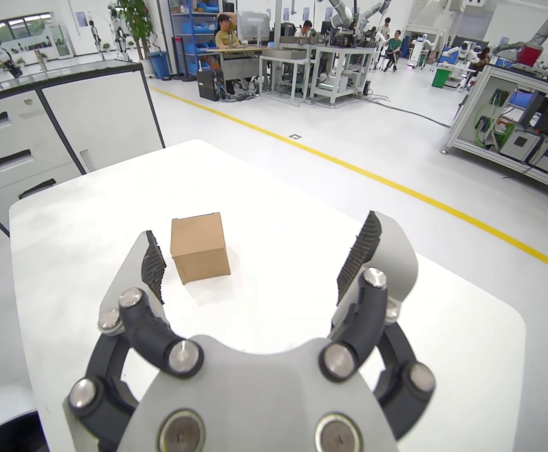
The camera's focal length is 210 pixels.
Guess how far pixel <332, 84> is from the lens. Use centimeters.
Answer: 339.4 cm, roughly.
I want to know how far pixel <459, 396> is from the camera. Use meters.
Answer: Its depth is about 0.236 m.
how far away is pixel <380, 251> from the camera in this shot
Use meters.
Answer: Approximately 0.086 m.
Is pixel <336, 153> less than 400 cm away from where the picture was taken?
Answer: yep
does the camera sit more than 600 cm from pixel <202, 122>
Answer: nope
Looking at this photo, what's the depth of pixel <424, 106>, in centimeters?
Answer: About 361.9 cm from the camera.
